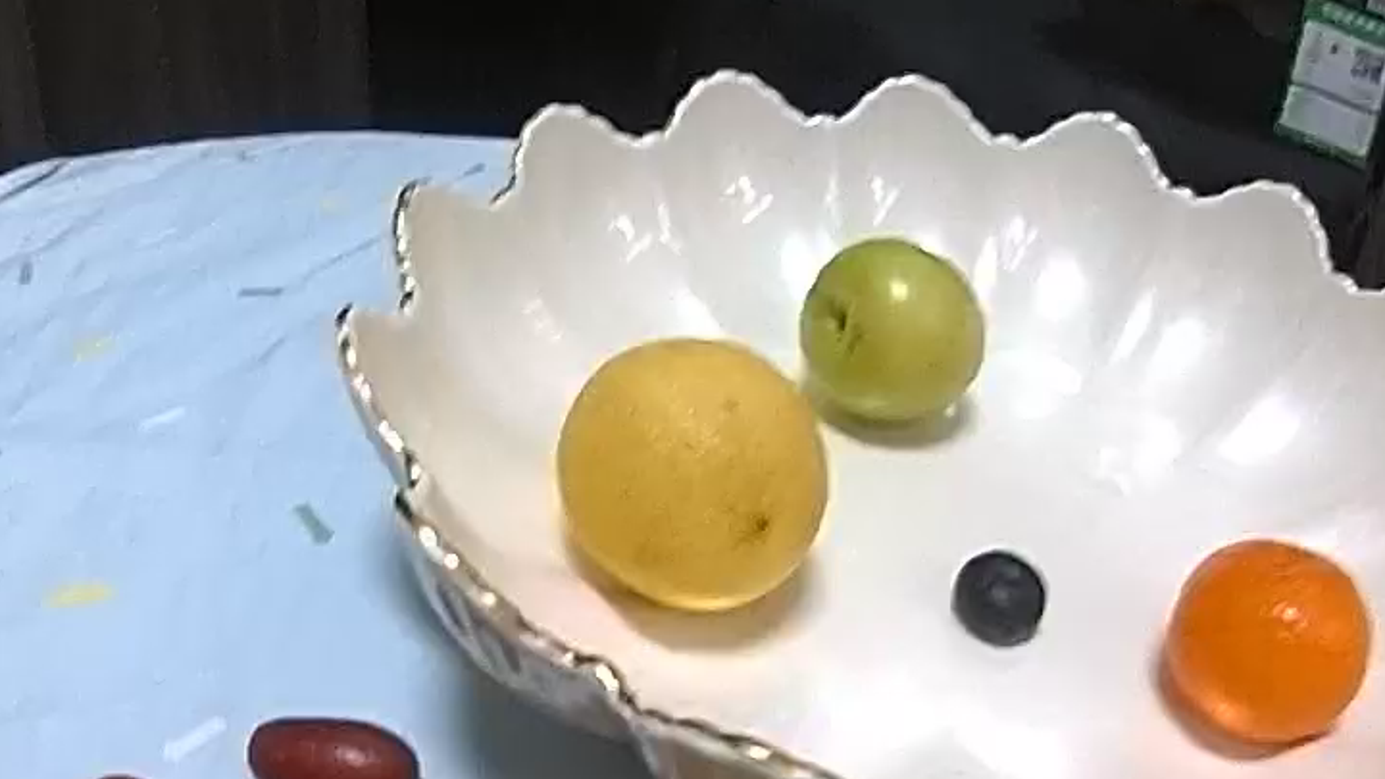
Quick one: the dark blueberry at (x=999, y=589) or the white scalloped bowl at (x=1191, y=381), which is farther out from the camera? The white scalloped bowl.
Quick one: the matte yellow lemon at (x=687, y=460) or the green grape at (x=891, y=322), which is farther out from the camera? The green grape.
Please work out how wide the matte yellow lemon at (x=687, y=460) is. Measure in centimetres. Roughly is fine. 5cm.
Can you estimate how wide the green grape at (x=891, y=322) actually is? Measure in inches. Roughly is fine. 2in.
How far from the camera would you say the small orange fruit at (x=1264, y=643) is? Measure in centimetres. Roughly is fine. 21cm.
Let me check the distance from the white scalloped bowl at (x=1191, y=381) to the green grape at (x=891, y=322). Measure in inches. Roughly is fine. 4in.
